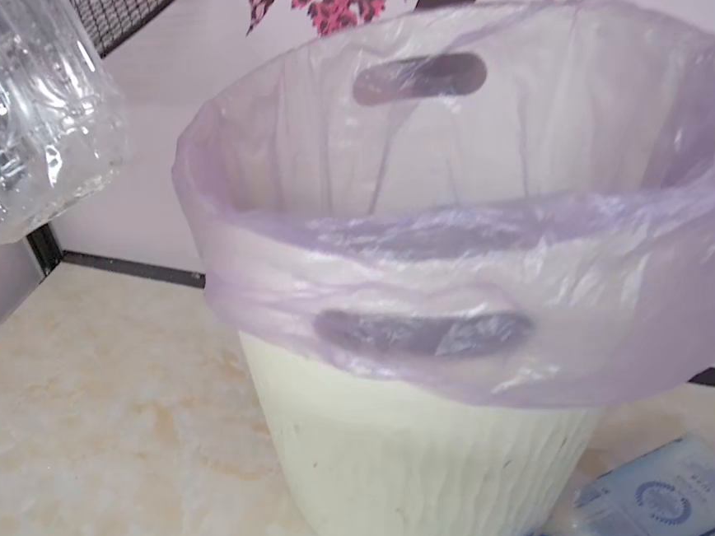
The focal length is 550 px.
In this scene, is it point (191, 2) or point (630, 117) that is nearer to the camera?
point (630, 117)

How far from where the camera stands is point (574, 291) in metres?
0.220

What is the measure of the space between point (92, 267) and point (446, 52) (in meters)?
0.558

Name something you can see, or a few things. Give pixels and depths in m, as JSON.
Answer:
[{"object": "pink bag", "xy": [491, 263], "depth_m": 0.218}]

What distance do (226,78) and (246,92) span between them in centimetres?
21.3

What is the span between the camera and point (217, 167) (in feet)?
1.110

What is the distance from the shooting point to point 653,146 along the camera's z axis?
14.46 inches

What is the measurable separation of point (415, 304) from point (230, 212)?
3.57 inches

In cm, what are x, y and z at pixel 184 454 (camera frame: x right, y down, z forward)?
(-16.7, 17.0, 50.7)

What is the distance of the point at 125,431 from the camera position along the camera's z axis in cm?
52.6

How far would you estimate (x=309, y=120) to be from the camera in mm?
436

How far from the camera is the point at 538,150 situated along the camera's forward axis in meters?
0.446

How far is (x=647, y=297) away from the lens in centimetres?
22.6

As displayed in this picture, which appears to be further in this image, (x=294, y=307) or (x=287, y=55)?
(x=287, y=55)

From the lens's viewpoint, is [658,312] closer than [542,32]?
Yes

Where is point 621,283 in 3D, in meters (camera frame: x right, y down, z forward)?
(0.082, 0.007, 0.220)

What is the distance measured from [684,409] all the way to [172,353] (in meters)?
0.472

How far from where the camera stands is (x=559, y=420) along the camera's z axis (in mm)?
318
